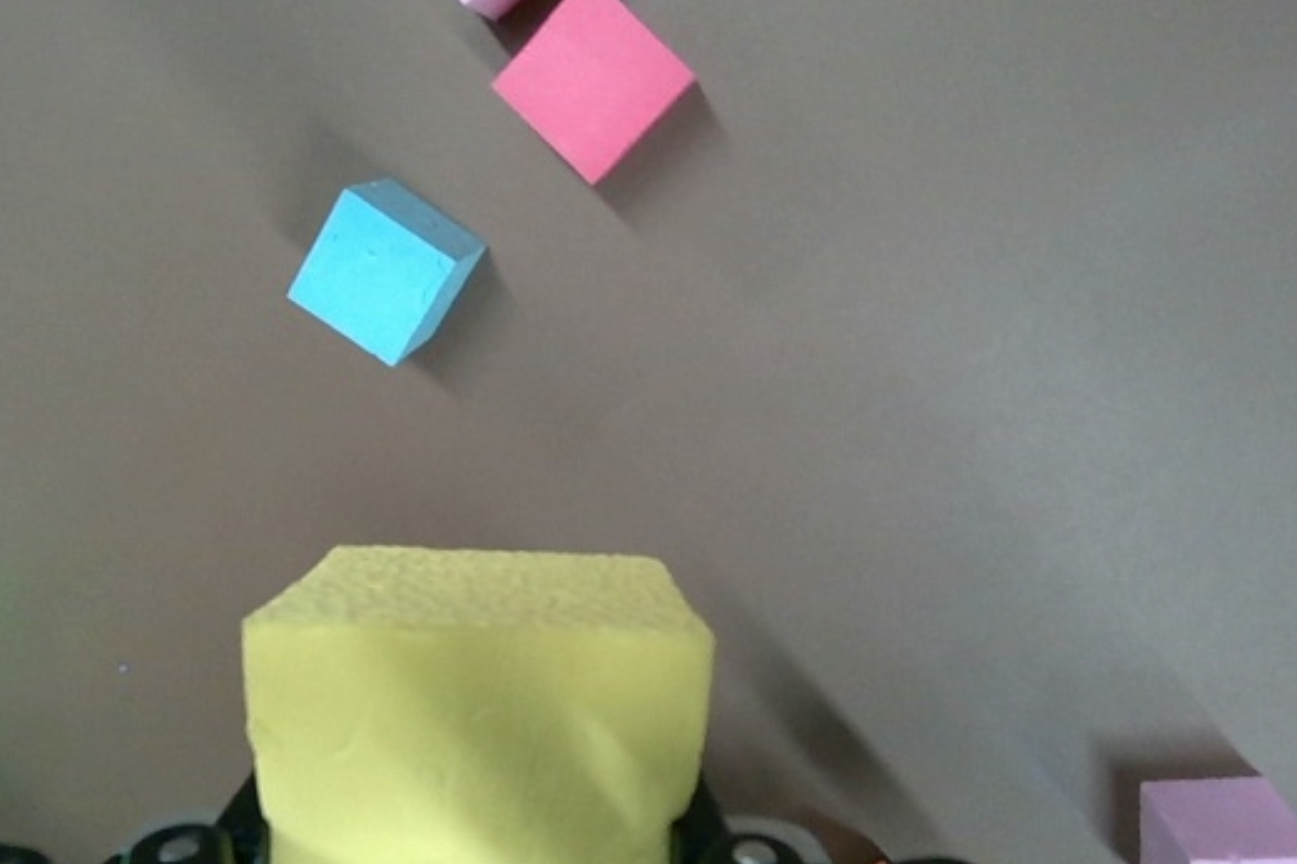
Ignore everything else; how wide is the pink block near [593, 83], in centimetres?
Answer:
5.9cm, roughly.
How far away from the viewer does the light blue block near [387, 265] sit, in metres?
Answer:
Its depth is about 0.431m.
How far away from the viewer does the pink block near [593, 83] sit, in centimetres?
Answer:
Depth: 39.6cm.
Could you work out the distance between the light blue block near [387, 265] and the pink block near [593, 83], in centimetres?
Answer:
Somewhere around 11.9cm.
